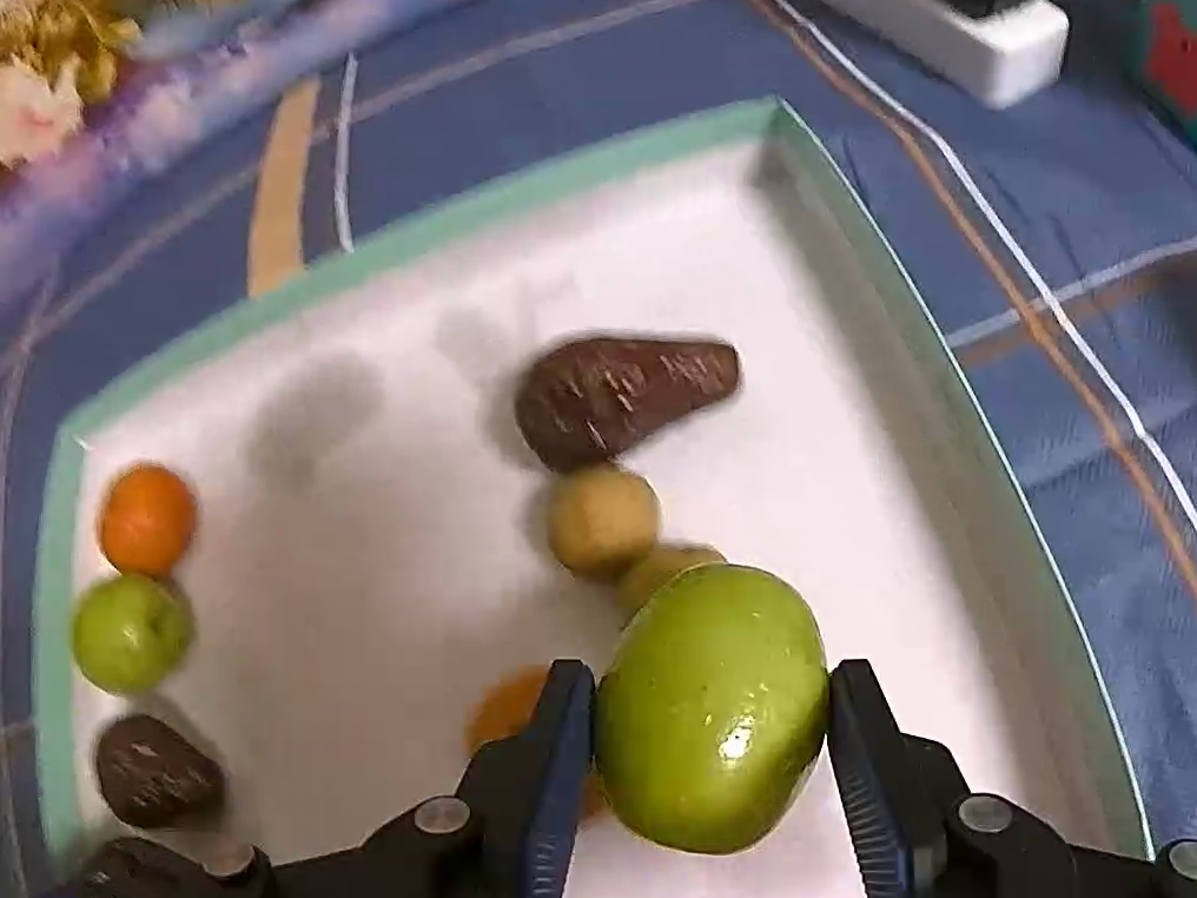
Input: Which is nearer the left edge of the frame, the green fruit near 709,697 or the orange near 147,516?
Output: The orange
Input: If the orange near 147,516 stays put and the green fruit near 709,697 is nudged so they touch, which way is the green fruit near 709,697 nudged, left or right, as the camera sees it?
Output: Left
